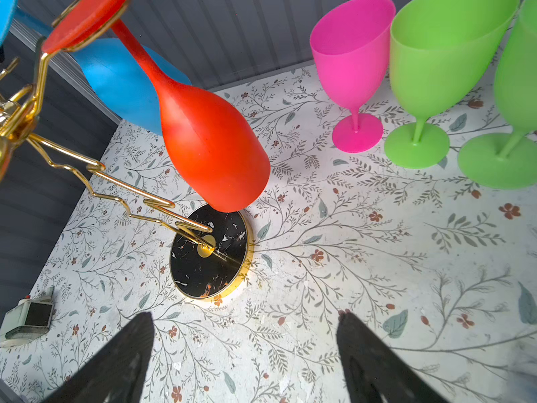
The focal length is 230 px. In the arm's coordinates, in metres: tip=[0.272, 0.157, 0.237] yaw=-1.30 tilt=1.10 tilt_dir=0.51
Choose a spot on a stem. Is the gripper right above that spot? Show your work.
Stem: pixel (504, 151)
Going straight down, the gripper lands at: (323, 342)
Offset right in the picture ≈ 0.239 m
Offset up in the picture ≈ 0.171 m
Picture right, in the arm's axes = (cos(yaw), sin(yaw)) = (cos(-1.30), sin(-1.30)) = (0.267, -0.964)
Picture up, in the arm's axes = (-sin(yaw), cos(yaw)) = (0.964, 0.267)
Move = offset right × picture right + offset up × picture up = 0.239 × (0.267, -0.964) + 0.171 × (0.964, 0.267) = (0.229, -0.185) m
Goal = tip + move = (0.272, 0.157) + (0.229, -0.185) = (0.501, -0.028) m
Distance to move = √(0.229² + (-0.185)²) = 0.294 m
Lined up (within 0.02 m)? 0.294 ≥ 0.02, so no
